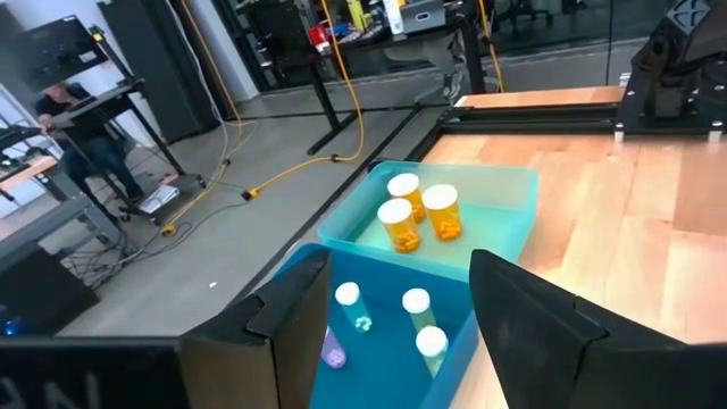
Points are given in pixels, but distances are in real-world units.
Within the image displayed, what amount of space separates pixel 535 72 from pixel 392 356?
3282mm

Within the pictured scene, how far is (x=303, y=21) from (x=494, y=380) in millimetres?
2433

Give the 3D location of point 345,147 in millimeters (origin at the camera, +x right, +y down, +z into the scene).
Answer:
(-177, -509, 3058)

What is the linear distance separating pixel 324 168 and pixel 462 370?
2607mm

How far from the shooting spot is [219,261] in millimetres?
2327

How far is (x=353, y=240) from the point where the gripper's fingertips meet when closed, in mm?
464

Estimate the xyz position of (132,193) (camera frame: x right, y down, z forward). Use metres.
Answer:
(-2.049, -0.128, 3.182)

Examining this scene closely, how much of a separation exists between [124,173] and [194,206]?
61.6 cm

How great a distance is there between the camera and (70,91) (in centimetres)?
266.7

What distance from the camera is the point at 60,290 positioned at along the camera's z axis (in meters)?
2.357

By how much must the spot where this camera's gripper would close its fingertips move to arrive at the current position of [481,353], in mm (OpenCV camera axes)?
(105, 129, 262)

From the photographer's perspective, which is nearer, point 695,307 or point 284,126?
point 695,307

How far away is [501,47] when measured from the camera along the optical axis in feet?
11.293

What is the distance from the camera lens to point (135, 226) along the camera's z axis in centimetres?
320.2

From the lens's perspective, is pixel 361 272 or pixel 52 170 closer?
pixel 361 272

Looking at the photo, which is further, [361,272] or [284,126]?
[284,126]

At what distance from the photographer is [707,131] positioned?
0.490 meters

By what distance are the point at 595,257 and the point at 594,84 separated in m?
2.748

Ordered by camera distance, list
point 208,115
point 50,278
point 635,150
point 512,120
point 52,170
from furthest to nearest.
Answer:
point 208,115 → point 52,170 → point 50,278 → point 512,120 → point 635,150

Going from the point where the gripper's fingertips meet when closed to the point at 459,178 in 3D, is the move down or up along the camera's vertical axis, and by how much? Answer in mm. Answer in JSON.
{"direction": "up", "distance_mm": 62}

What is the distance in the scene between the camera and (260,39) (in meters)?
2.538

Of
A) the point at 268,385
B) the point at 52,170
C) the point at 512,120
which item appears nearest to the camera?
the point at 268,385

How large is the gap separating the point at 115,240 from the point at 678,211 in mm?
3418

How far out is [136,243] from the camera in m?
2.922

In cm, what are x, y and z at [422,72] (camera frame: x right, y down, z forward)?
(58.1, -144.7, 389.6)

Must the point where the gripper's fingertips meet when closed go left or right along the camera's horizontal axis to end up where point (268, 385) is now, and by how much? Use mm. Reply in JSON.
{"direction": "left", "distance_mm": 27}

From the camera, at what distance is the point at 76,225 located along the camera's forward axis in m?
3.155
